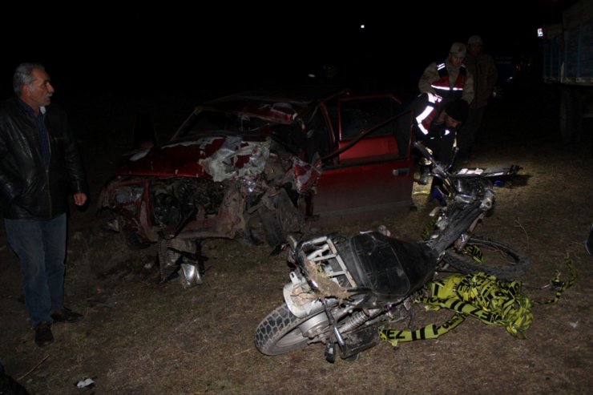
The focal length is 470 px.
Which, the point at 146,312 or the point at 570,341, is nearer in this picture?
the point at 570,341

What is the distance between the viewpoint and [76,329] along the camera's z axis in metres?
3.85

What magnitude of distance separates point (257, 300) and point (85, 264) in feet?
6.75

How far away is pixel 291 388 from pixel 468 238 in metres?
1.69

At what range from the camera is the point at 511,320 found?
318 centimetres

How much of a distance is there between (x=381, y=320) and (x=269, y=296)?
4.31ft

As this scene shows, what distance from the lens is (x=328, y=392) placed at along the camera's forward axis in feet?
9.62

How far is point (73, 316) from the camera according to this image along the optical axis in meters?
3.94

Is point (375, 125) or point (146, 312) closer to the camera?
point (146, 312)

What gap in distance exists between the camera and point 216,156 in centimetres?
448

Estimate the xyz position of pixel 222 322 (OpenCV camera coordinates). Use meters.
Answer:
(-0.59, 1.00, 3.77)

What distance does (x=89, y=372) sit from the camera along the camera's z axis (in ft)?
10.9

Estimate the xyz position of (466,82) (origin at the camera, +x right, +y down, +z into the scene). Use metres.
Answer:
(2.07, -1.40, 5.72)

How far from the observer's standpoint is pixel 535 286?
3.84m

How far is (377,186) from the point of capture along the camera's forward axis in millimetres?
5051

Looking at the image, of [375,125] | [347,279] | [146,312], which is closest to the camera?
[347,279]

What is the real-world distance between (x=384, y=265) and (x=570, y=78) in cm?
579

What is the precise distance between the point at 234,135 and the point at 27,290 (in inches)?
91.6

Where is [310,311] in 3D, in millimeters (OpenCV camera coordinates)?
(82, 662, 2738)

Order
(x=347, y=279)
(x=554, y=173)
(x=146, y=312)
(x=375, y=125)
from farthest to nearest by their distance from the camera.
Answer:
(x=554, y=173)
(x=375, y=125)
(x=146, y=312)
(x=347, y=279)

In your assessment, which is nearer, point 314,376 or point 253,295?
point 314,376

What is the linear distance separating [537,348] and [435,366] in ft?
2.29

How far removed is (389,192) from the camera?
5121mm
